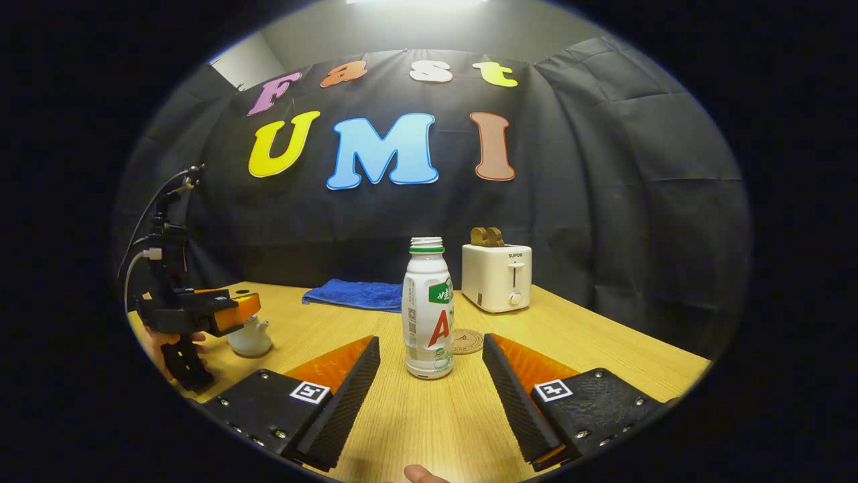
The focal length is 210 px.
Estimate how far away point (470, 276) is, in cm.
53.4
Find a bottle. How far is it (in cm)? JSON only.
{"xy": [427, 286], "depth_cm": 22.4}
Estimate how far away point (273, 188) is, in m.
0.591
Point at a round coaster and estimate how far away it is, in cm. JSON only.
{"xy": [466, 337], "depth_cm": 34.5}
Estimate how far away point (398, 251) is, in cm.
64.2
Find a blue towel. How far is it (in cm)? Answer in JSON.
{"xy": [373, 296], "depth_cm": 50.5}
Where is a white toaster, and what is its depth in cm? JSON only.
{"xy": [496, 267], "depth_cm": 43.4}
